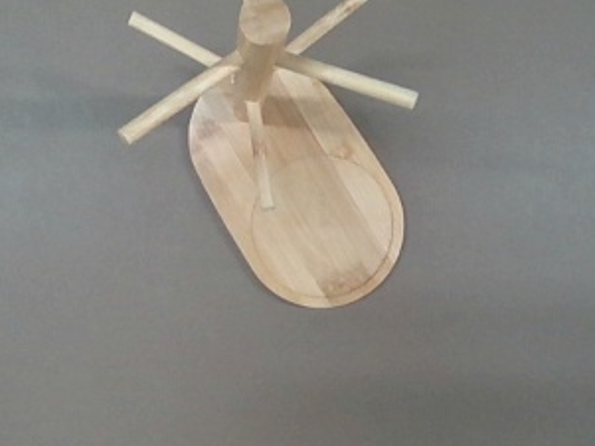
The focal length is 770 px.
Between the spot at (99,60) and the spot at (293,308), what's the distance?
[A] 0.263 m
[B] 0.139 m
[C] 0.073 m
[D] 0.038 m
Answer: [A] 0.263 m
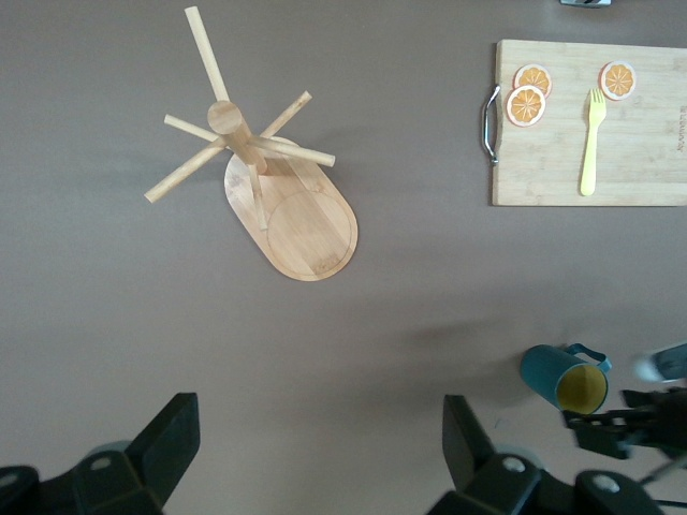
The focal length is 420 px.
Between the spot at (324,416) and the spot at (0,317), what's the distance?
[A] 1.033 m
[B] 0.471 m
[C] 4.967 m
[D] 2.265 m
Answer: [B] 0.471 m
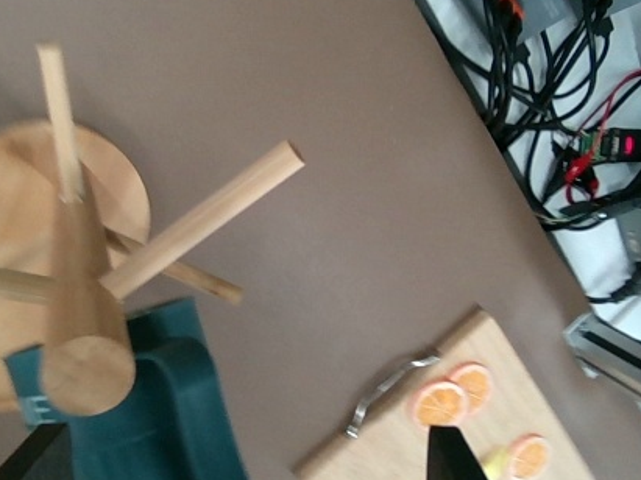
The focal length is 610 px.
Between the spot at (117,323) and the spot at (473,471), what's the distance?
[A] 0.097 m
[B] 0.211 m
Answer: [A] 0.097 m
